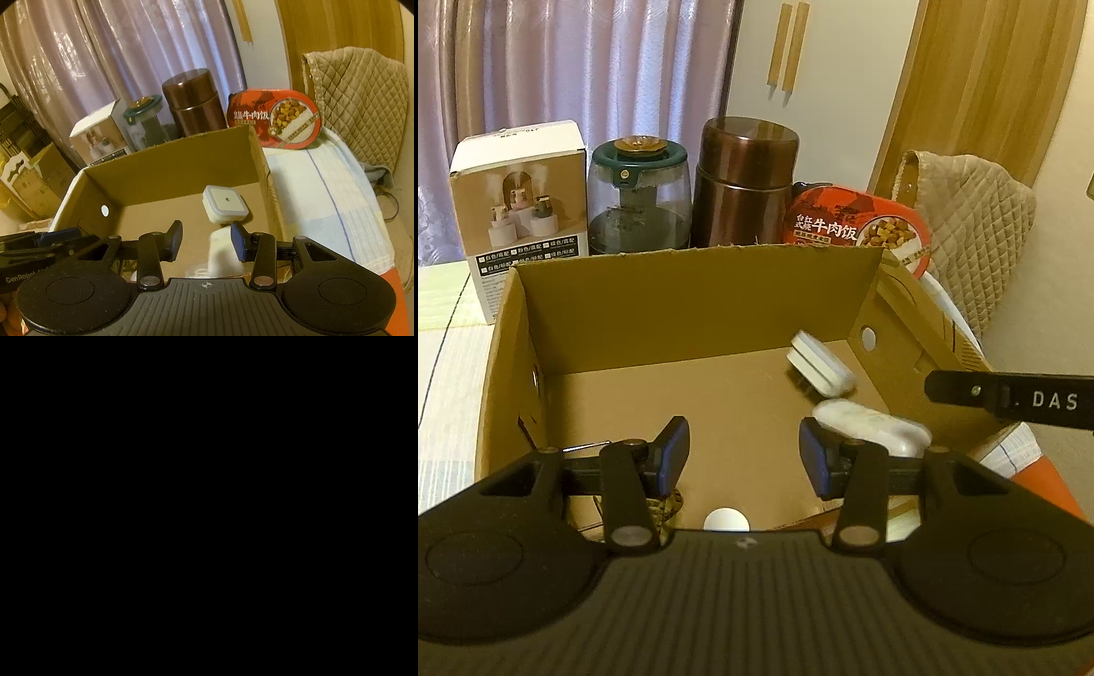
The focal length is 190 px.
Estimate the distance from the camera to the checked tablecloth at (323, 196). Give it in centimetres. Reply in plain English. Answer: The checked tablecloth at (323, 196) appears at a camera distance of 29.0 centimetres.
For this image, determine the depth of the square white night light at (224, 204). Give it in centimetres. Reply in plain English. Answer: The estimated depth of the square white night light at (224, 204) from the camera is 28.9 centimetres.
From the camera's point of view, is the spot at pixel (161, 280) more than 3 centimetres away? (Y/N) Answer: Y.
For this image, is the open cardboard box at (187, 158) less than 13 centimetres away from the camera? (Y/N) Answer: N.
